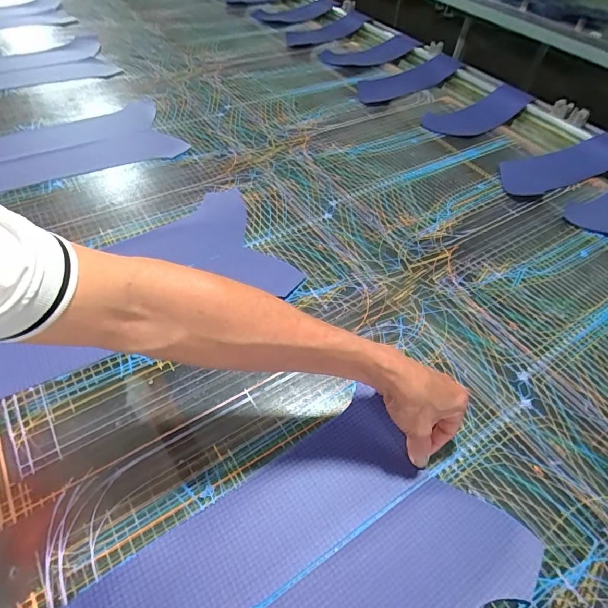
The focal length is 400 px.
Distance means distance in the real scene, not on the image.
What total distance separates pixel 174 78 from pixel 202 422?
2.939ft

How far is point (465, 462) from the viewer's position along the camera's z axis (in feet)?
1.393

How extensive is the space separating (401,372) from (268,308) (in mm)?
133

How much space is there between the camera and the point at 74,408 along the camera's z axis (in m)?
0.437

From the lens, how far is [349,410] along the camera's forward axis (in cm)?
44.2

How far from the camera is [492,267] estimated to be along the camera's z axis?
1.995 feet

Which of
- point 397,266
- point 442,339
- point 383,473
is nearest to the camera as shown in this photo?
point 383,473

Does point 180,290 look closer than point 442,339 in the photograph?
Yes

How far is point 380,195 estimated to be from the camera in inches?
27.90

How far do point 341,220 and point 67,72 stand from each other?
816 millimetres

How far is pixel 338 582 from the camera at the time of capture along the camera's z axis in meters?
0.351

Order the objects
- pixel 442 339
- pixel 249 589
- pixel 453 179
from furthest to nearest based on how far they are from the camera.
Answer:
pixel 453 179
pixel 442 339
pixel 249 589

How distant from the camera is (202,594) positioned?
1.117 ft

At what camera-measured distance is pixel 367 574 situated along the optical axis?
0.357 metres

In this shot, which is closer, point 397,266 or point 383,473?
point 383,473

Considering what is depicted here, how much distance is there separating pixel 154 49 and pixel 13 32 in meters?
0.429

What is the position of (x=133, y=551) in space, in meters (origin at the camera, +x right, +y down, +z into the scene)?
(-0.151, 0.220, 0.357)

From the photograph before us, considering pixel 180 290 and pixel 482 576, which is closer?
pixel 180 290

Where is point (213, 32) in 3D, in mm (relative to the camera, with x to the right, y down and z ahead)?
(-275, -821, 1217)

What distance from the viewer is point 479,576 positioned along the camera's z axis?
1.180 feet

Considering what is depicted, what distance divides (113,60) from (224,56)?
0.943 ft

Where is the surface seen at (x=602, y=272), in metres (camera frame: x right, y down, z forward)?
(0.452, -0.048, 0.611)

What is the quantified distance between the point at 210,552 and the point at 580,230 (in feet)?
2.332
